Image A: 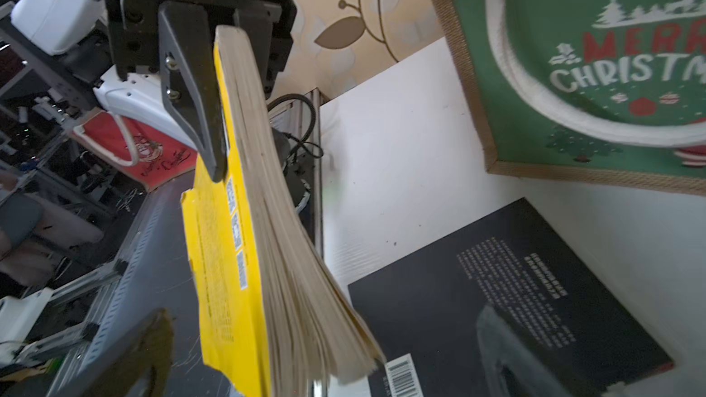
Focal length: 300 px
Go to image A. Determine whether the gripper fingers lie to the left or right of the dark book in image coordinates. left
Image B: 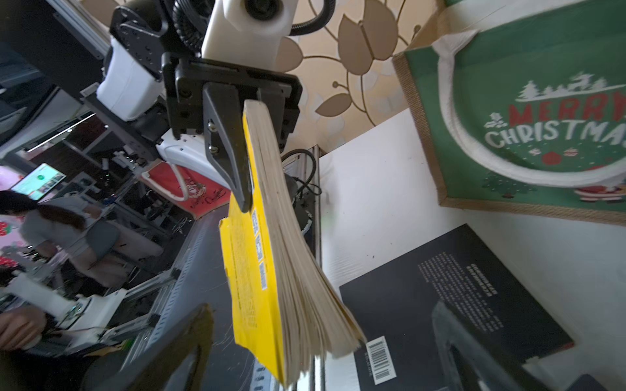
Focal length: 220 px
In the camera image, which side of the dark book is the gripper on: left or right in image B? left
